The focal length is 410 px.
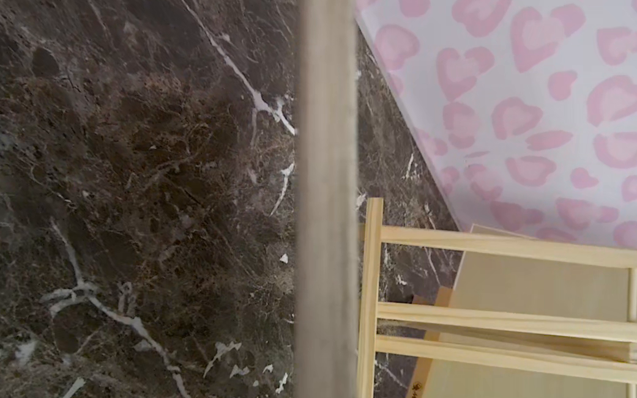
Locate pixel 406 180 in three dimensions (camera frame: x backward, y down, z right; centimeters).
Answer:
(-58.7, -2.1, 12.3)

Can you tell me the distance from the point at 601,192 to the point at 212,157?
0.545m

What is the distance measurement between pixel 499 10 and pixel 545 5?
46 mm

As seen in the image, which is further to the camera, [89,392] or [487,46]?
[487,46]

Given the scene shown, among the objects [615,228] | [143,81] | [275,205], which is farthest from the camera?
[615,228]

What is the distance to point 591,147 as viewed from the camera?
55.6cm

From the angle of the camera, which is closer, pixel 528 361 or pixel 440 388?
pixel 528 361

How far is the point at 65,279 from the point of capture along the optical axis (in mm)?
266

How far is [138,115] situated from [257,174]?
11.5cm

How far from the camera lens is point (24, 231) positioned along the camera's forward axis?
0.253 m

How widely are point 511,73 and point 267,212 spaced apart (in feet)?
1.180

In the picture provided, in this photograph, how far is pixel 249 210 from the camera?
15.00 inches

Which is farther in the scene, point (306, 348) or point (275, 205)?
point (275, 205)

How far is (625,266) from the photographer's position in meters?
0.328

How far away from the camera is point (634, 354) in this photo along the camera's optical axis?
311 mm

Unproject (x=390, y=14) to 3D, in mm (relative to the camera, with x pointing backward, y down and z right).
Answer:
(-555, -214, 91)

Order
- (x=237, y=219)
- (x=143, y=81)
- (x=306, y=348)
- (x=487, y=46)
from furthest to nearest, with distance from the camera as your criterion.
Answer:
(x=487, y=46) > (x=237, y=219) > (x=143, y=81) > (x=306, y=348)

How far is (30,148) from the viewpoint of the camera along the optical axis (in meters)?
0.262

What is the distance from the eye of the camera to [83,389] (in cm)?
26.4

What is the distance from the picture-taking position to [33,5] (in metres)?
0.274

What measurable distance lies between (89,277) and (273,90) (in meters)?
0.232

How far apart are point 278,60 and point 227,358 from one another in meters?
0.272

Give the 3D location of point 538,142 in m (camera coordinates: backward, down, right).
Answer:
(-0.585, -0.069, 0.304)
